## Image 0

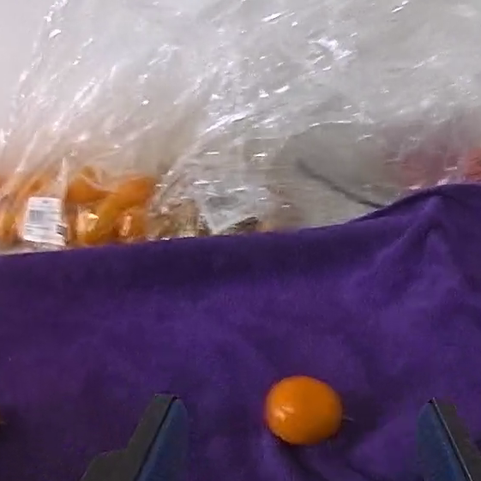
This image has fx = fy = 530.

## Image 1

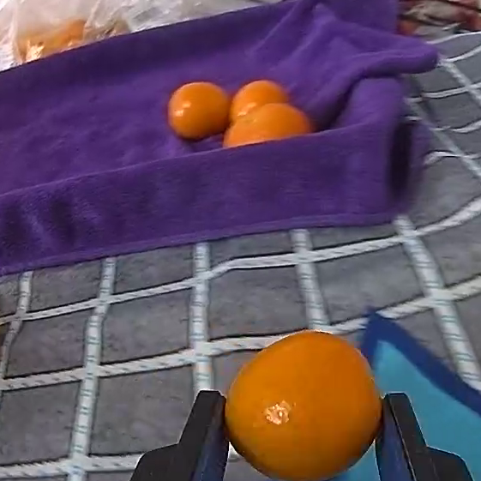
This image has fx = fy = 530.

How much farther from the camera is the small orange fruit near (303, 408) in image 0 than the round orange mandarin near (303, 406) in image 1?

5.0 inches

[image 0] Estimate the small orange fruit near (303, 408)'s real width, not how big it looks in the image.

1.4 inches

